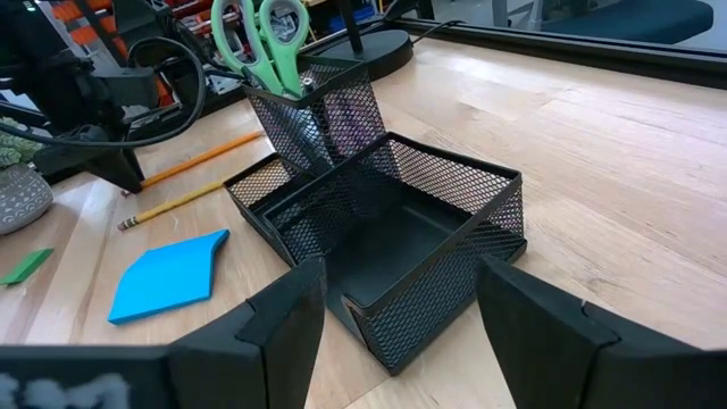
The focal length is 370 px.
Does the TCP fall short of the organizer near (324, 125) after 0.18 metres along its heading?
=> no
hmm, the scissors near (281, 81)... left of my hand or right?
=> left
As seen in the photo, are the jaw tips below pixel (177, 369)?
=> no
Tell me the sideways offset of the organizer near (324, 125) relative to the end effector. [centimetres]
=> left 4 centimetres
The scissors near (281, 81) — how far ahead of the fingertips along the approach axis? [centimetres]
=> 20 centimetres
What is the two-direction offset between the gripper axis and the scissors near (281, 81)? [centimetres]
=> left 8 centimetres, up 5 centimetres
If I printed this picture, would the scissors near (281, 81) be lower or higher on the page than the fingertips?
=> higher
